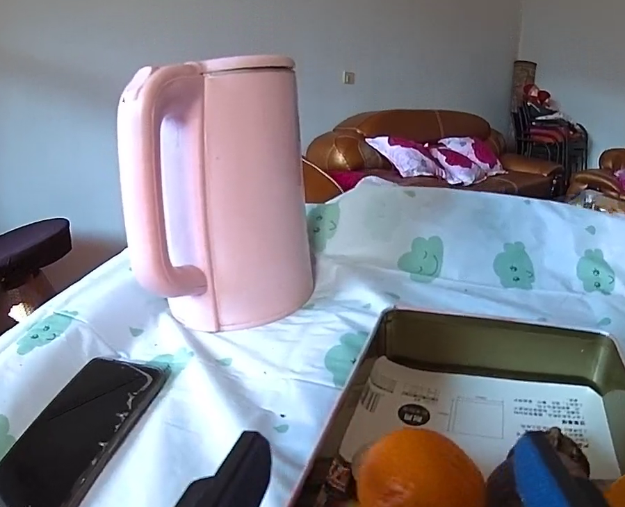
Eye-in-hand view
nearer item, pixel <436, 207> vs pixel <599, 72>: pixel <436, 207>
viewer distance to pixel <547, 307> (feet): 1.1
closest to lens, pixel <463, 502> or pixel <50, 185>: pixel <463, 502>
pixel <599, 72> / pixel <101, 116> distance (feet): 14.3
